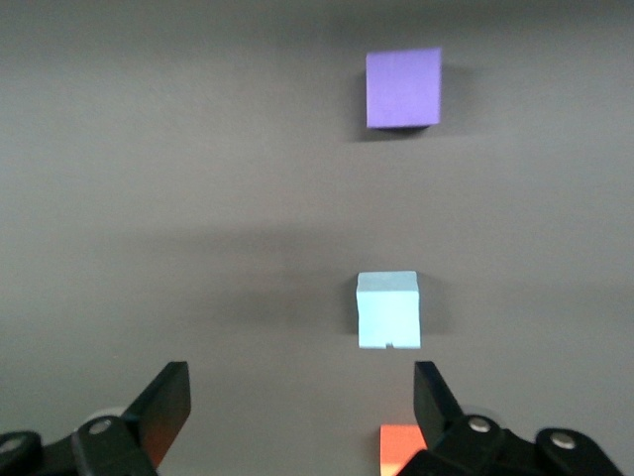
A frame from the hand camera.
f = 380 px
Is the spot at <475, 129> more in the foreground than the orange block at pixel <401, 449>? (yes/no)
yes
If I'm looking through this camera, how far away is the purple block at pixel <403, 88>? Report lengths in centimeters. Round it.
33 centimeters
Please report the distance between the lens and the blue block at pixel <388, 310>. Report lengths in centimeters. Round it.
36 centimeters
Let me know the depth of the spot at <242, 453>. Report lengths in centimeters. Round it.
51 centimeters
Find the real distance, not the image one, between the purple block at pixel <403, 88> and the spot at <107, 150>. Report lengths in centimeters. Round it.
34 centimeters
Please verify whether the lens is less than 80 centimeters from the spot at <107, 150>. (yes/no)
yes
